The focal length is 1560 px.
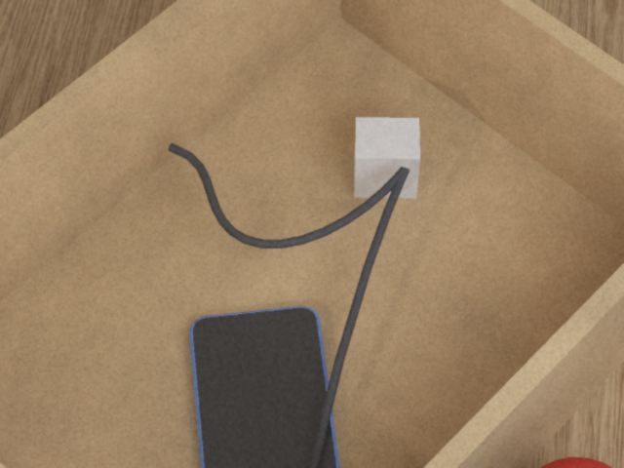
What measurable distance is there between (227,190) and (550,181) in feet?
0.649

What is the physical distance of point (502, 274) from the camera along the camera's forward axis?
0.922 metres

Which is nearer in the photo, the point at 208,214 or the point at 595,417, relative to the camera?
the point at 595,417

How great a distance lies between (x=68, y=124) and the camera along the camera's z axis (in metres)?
0.853

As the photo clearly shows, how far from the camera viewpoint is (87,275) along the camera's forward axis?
923mm

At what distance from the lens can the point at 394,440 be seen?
2.845 ft

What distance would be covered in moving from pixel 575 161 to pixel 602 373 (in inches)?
5.41

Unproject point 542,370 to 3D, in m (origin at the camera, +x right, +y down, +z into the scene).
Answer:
(0.112, 0.066, 0.759)

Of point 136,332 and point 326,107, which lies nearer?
point 136,332

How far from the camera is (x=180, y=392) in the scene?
883 mm

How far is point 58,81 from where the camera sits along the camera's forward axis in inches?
39.44

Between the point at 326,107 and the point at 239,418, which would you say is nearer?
the point at 239,418

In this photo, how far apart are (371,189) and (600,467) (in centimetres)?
23.3

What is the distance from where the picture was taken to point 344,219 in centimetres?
89.3

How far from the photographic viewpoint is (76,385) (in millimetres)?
886

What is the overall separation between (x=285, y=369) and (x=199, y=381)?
0.049 meters

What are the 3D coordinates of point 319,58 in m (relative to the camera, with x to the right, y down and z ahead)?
(0.005, -0.113, 1.006)

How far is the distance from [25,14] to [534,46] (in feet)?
1.147

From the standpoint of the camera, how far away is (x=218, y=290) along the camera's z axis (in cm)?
91.8

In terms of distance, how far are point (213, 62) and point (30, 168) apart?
0.141 metres

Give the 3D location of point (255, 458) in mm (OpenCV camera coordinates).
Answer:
(-31, 123, 853)
